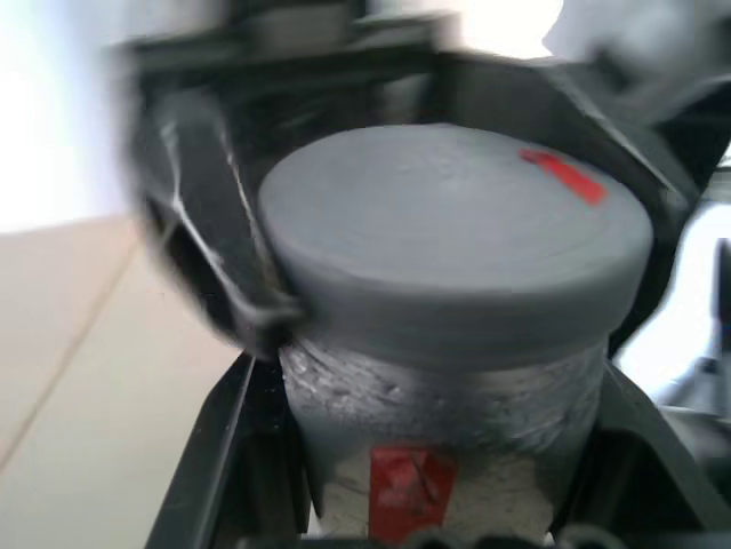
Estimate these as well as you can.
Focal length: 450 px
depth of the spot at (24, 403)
345 mm

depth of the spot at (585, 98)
63 mm

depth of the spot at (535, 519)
64 mm

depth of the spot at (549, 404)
56 mm

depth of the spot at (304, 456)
66 mm

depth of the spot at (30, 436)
315 mm

